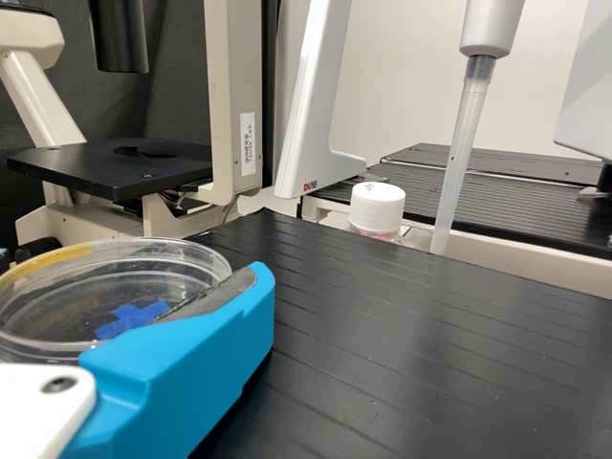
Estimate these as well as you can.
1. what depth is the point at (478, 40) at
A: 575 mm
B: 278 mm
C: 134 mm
B
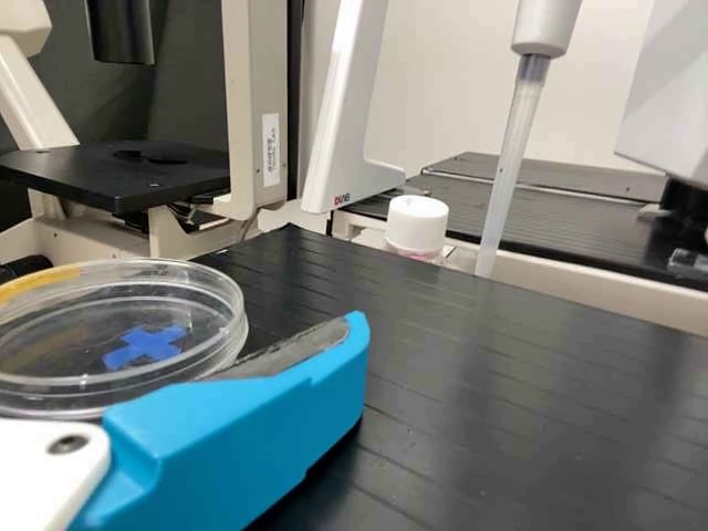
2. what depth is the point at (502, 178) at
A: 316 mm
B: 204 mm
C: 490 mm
A
